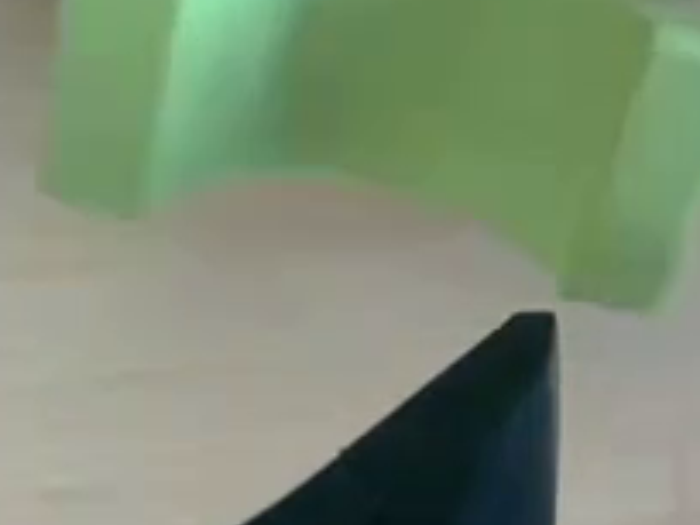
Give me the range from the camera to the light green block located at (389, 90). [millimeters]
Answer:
About 117 millimeters
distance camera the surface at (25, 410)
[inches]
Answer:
About 5.7 inches
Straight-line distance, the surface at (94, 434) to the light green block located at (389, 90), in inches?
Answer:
About 2.3 inches
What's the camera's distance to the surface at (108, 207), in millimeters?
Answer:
About 115 millimeters
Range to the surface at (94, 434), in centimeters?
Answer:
About 14.5 centimeters
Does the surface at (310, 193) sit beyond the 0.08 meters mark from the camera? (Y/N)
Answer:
Y
